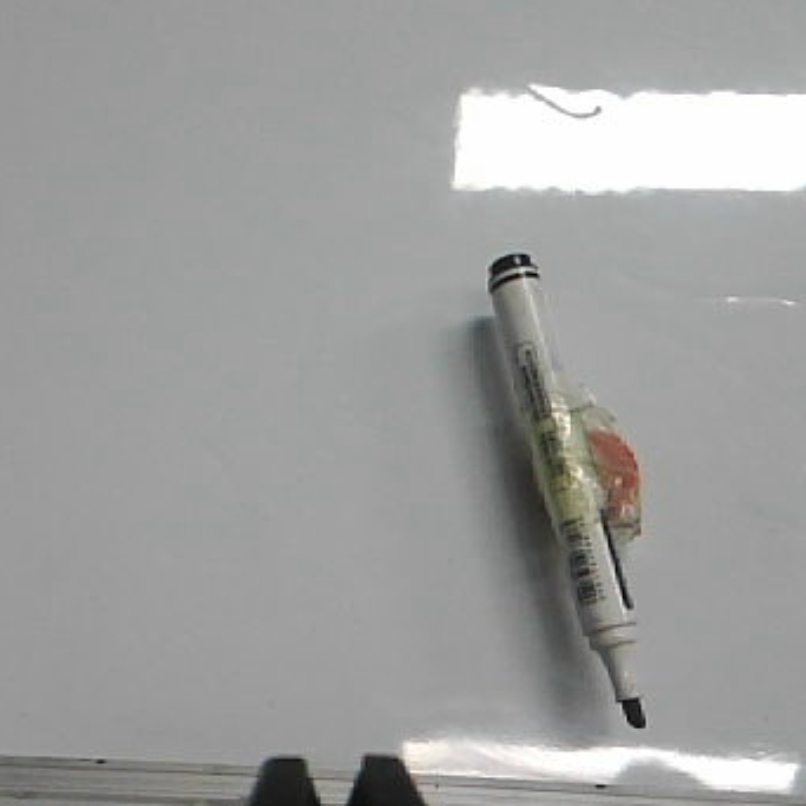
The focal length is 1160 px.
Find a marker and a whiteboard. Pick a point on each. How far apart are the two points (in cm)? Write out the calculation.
Marker: pixel (557, 411), depth ≈ 32.0 cm
Whiteboard: pixel (43, 394), depth ≈ 34.7 cm
Offset across the image ≈ 14.8 cm
Depth offset = 34.7 - 32.0 = 2.7 cm
Distance = √(offset across the image² + depth offset²) = √(14.8² + 2.7²) = 15.0 cm
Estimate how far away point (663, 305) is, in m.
0.356
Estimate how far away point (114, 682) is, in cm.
32.5
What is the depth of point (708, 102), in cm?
37.4
